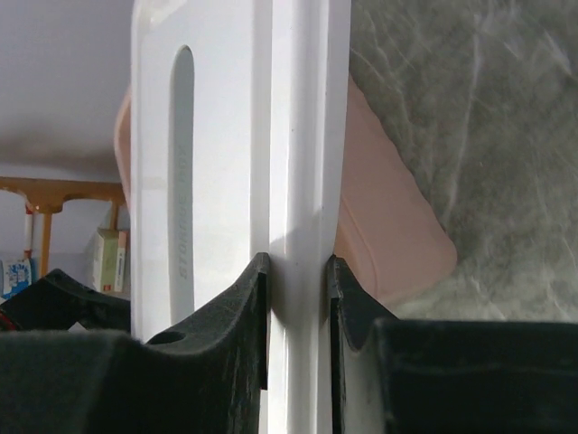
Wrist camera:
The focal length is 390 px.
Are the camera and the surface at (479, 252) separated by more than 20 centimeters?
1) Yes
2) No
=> 1
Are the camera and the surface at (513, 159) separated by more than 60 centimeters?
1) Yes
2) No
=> 2
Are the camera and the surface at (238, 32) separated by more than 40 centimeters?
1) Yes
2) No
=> 2
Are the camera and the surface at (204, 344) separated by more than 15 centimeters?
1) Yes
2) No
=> 2
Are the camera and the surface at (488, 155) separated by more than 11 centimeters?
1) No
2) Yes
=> 2
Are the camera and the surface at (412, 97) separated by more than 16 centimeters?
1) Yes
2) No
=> 1
